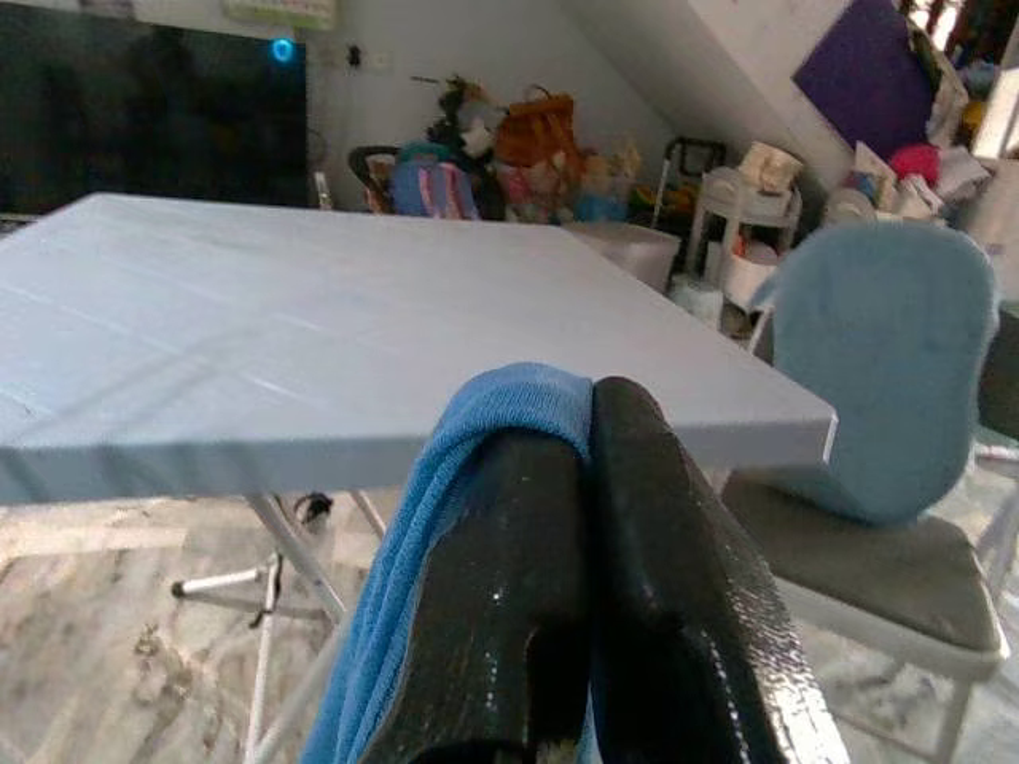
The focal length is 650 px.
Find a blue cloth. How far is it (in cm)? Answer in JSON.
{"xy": [532, 397], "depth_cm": 8.1}
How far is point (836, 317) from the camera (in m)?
0.957
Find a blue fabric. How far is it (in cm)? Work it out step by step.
Pixel: (886, 306)
Edges: (882, 223), (882, 524)
Apparent size = 524 - 223 = 301 px
Real size ≈ 44.0 cm
Distance from the camera = focal length × real size / apparent size = 650 × 44.0 / 301 = 95.0 cm
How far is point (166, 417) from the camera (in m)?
0.378
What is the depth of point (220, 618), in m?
1.122
